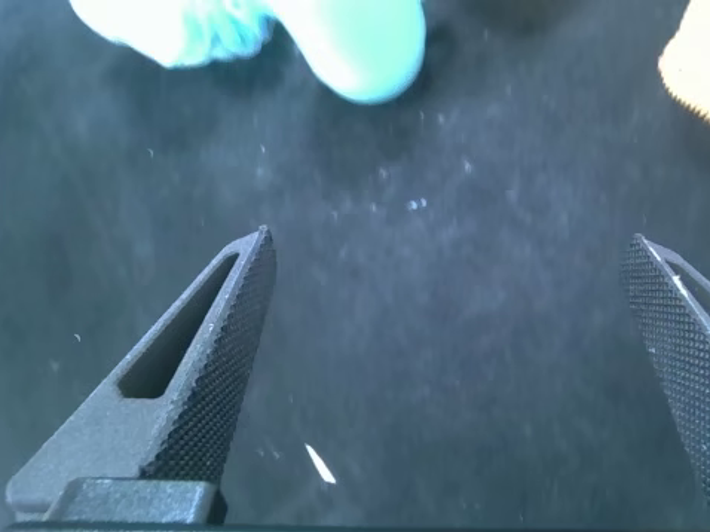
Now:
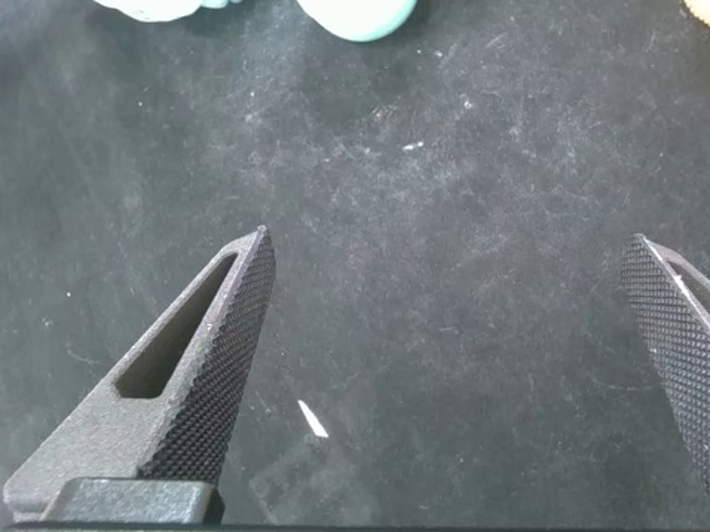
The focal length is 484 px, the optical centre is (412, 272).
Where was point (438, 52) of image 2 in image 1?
[440, 119]
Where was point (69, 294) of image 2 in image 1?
[78, 339]
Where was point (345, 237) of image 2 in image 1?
[352, 289]
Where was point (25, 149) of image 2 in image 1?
[36, 193]
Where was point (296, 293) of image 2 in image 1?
[305, 343]
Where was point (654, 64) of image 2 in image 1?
[637, 138]
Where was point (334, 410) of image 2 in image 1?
[341, 457]
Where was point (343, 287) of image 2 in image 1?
[351, 338]
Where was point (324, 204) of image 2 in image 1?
[333, 257]
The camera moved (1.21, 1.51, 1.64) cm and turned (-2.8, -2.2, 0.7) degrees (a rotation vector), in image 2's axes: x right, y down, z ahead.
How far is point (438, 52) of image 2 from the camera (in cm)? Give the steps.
Same point in image 1: (440, 119)
Lens distortion: small
Without the rotation = (440, 119) rotated by (2.8, 2.2, -0.7) degrees = (457, 92)
Disparity in y = 92 - 52 = 40 px
Pixels from centre = 92 - 272 = -180 px
Depth = (focal length · move down - pixels from centre · move ahead) / disparity = (484 · 1.51 - (-180) · 1.64) / 40 = (730.84 - (-295.2)) / 40 = 1026.04 / 40 = 25.7 cm
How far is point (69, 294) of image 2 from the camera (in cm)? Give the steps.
Same point in image 1: (78, 339)
Lens distortion: small
Without the rotation = (78, 339) rotated by (2.8, 2.2, -0.7) degrees = (107, 317)
Disparity in x = 107 - 69 = 38 px
Pixels from centre = 107 - 412 = -305 px
Depth = (focal length · move right - pixels from centre · move ahead) / disparity = (484 · 1.21 - (-305) · 1.64) / 38 = (585.64 - (-500.2)) / 38 = 1085.84 / 38 = 28.6 cm
